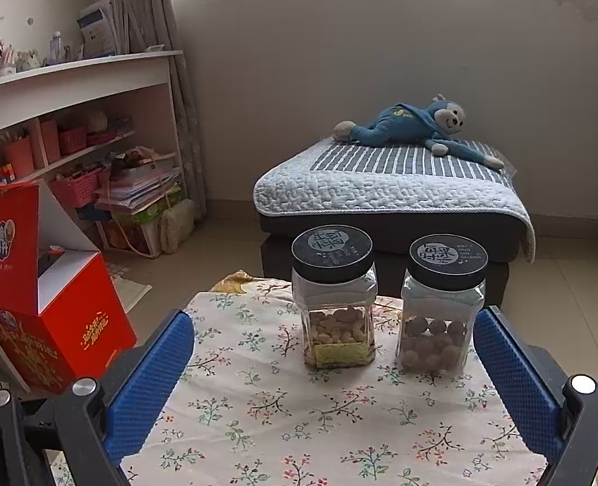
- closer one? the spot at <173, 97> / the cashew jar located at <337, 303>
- the cashew jar located at <337, 303>
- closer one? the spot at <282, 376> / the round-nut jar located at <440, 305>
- the round-nut jar located at <440, 305>
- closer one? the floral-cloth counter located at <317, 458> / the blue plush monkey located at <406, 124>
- the floral-cloth counter
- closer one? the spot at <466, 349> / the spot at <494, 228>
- the spot at <466, 349>
